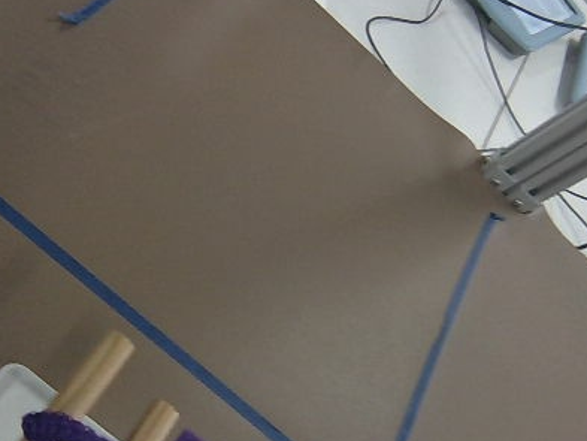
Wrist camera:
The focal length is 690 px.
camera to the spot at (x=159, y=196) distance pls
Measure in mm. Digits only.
519

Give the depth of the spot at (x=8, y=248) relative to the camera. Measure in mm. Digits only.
442

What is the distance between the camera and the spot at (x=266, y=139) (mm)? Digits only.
601

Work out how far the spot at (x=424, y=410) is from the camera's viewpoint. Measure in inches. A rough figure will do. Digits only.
22

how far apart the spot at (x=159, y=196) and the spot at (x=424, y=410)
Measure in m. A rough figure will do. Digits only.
0.27

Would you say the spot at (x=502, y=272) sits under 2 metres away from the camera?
Yes.

